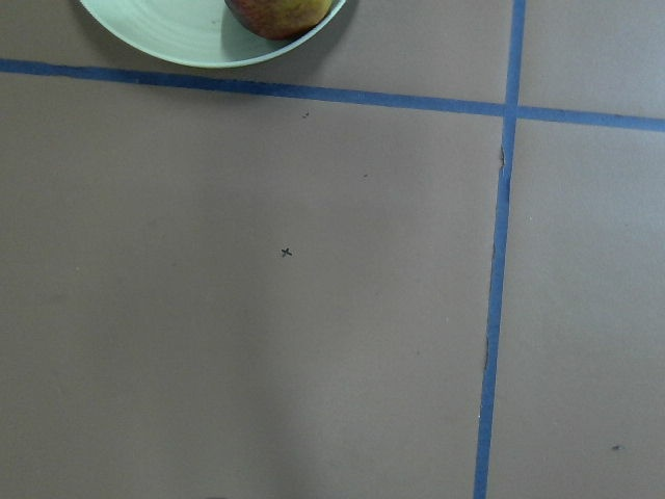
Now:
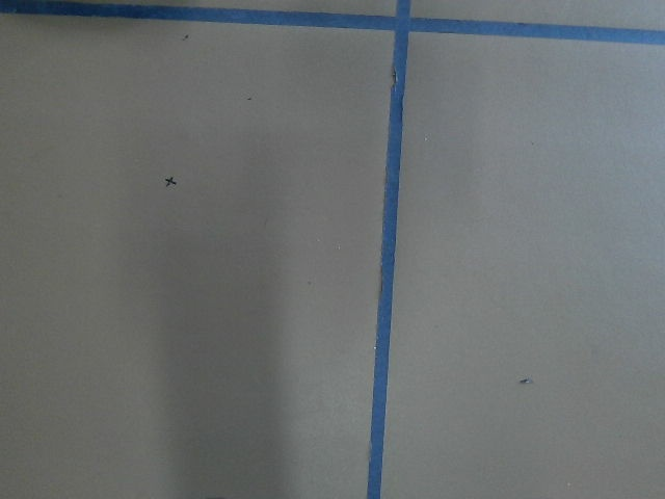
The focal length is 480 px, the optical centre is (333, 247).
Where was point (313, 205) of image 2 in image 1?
[423, 278]
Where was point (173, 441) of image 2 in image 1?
out of view
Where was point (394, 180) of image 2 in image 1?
[500, 256]
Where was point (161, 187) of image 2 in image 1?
[277, 258]
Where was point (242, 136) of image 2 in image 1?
[358, 211]
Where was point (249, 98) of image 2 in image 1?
[366, 175]
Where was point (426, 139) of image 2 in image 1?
[530, 219]
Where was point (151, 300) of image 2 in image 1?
[263, 369]
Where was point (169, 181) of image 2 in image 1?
[285, 252]
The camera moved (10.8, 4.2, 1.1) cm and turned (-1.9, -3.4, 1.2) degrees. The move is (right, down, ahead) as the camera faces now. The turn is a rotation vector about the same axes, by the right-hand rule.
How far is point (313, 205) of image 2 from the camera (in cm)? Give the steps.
Match in image 1: (423, 278)
Lens distortion: small
With the camera's turn undone = (423, 278) rotated by (1.9, 3.4, -1.2) degrees = (453, 260)
Parallax in x = 453 - 313 = 140 px
Pixels from centre = 453 - 333 = 120 px
Depth = (focal length * move right - pixels from centre * move ahead) / parallax = (480 * 10.8 - 120 * 1.1) / 140 = (5184 - 132) / 140 = 5052 / 140 = 36.1 cm
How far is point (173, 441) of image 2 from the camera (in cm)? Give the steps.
Match in image 1: out of view, so can't triangulate
Depth by eye ≈ 36.8 cm
